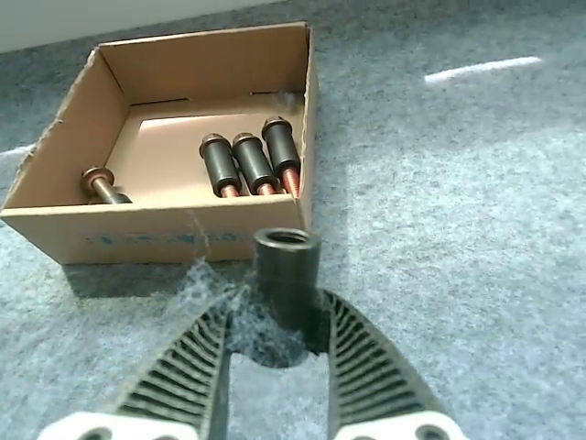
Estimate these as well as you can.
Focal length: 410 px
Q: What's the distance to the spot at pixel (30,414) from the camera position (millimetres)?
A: 197 millimetres
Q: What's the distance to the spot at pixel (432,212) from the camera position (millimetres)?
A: 235 millimetres
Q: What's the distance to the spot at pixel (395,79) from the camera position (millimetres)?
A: 311 millimetres
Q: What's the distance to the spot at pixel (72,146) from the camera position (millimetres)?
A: 265 millimetres
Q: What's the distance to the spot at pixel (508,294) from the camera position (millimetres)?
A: 201 millimetres
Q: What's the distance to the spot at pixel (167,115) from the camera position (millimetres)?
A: 320 millimetres
